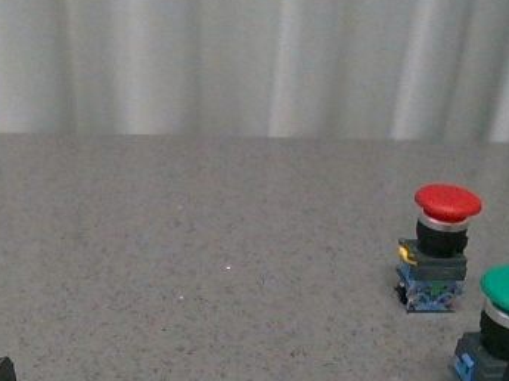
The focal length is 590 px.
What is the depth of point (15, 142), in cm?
66.8
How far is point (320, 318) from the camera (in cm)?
37.5
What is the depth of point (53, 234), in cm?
47.2
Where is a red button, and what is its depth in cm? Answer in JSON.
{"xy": [447, 203], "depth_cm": 34.7}
